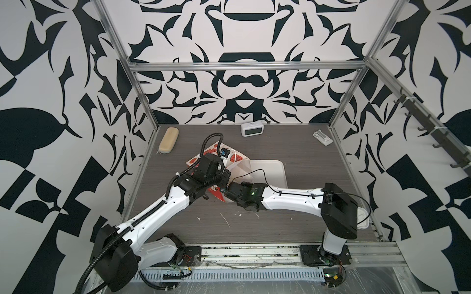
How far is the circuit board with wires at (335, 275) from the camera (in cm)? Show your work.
Real span ≈ 9.4 cm
Edge pixels: (323, 280), (347, 270)
Apparent span = √((347 - 323)² + (280 - 270)²) = 26 px
Focal length ≈ 190 px
Depth = focal length × real span / apparent span = 190 × 9.4 / 26 = 68.7 cm
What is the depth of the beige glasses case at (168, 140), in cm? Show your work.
Real span ≈ 18.6 cm
Edge pixels: (162, 154), (174, 127)
Apparent span = √((174 - 162)² + (154 - 127)²) = 30 px
Depth = focal length × real span / apparent span = 190 × 18.6 / 30 = 117.8 cm
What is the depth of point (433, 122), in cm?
61.2
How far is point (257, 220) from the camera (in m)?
0.849
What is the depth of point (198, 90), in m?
1.082
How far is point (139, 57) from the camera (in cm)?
92.7
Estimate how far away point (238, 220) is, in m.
0.851
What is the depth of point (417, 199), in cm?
67.9
